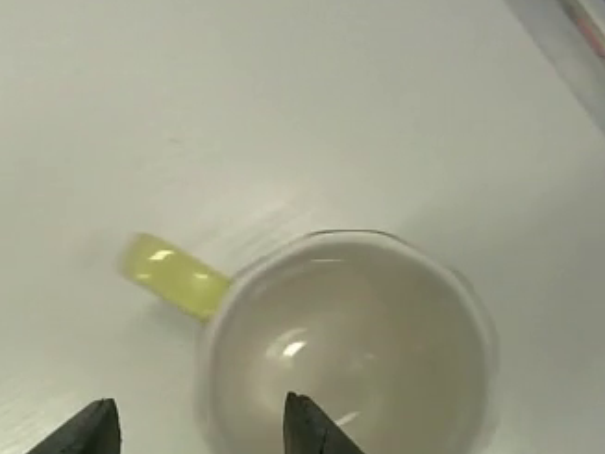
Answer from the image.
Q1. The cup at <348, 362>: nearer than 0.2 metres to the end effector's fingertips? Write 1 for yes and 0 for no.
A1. 1

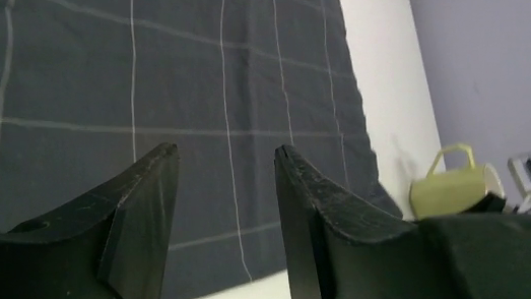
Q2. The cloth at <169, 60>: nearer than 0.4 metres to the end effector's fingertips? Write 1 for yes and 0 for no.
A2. 1

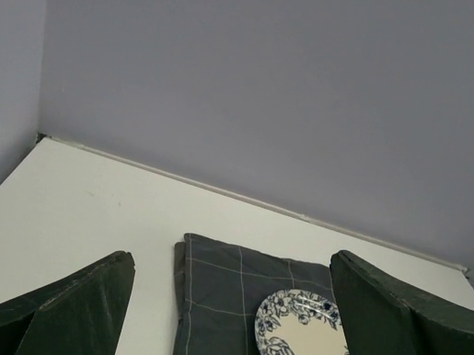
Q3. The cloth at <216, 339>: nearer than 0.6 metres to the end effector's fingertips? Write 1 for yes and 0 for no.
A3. 1

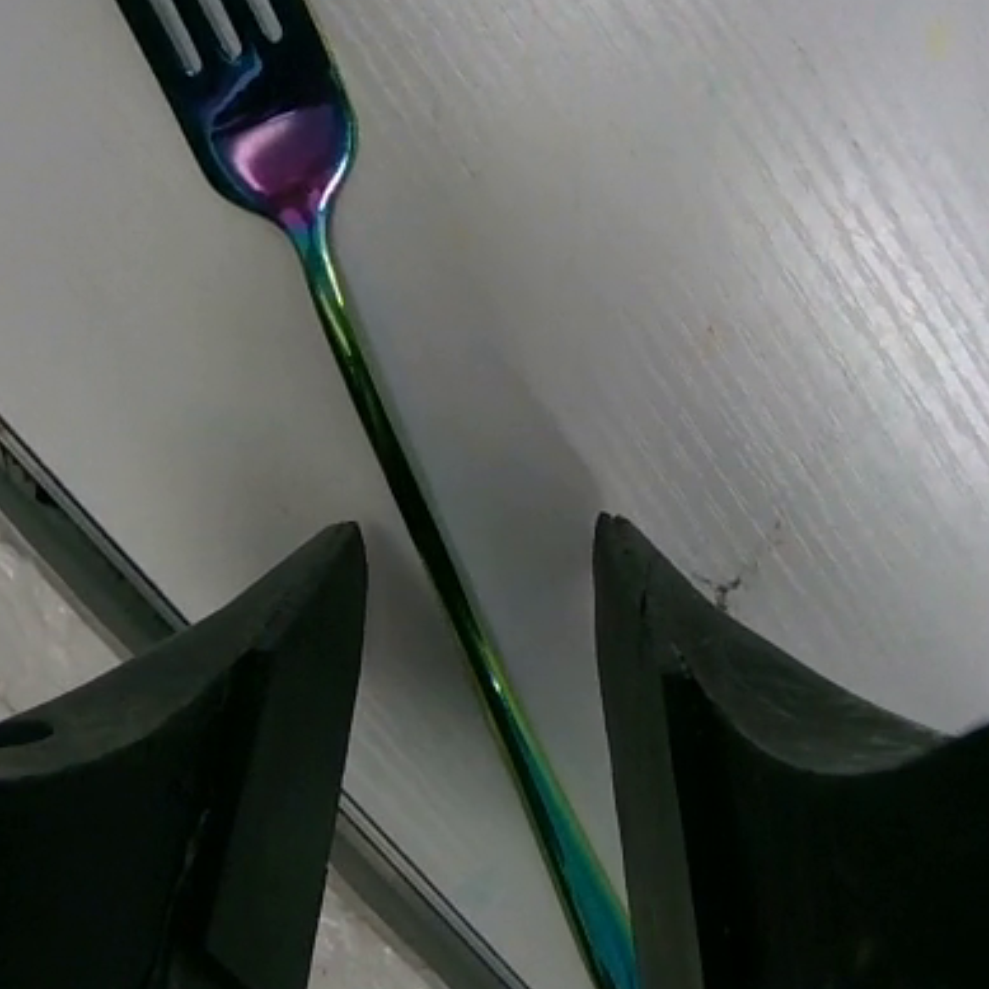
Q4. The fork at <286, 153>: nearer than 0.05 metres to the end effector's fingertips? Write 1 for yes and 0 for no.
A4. 0

